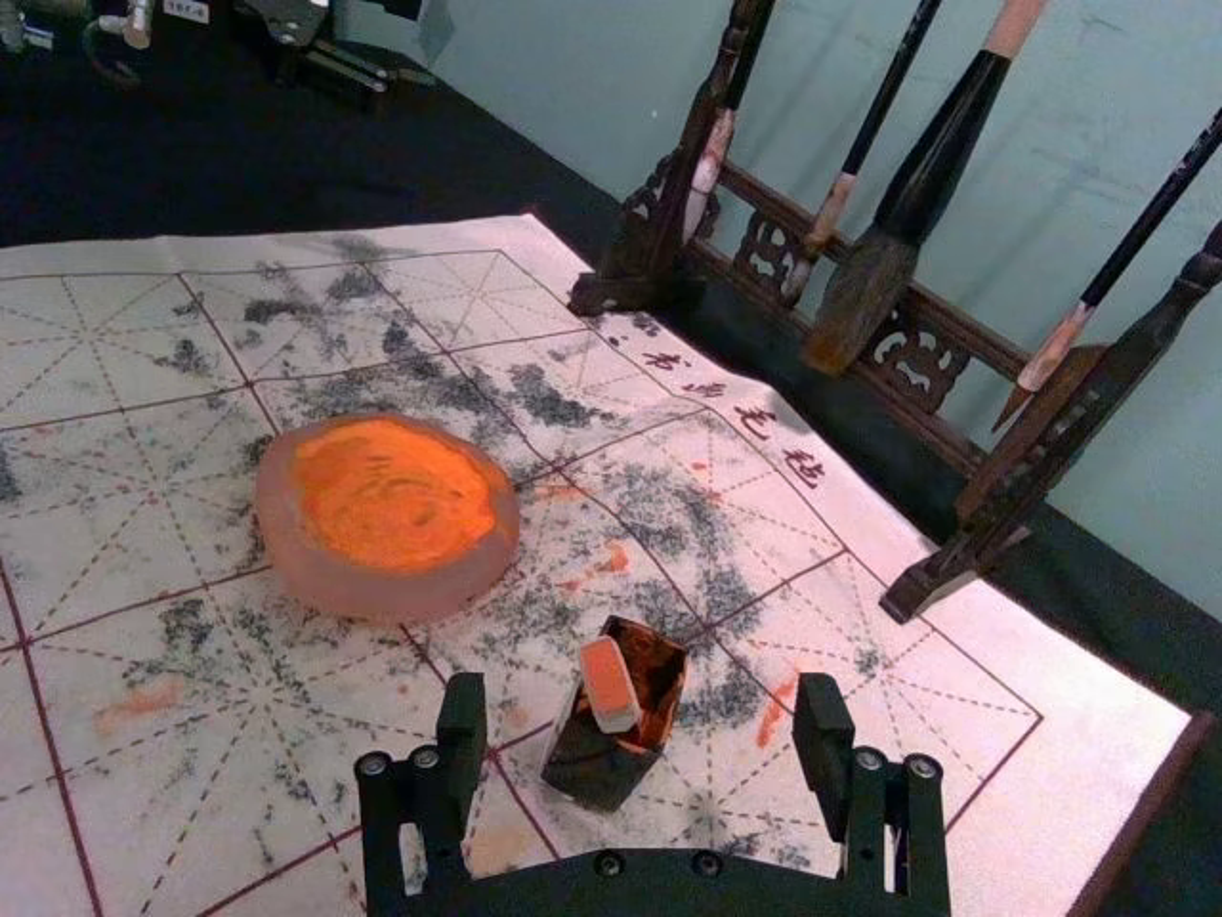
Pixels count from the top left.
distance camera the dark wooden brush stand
around 13.5 inches
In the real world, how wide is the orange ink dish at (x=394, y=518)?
around 3.6 inches
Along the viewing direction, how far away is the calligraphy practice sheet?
around 8.1 inches
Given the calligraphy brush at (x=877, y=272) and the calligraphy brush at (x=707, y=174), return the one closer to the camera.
the calligraphy brush at (x=877, y=272)
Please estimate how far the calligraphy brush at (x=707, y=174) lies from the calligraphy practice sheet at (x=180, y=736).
around 13.7 inches
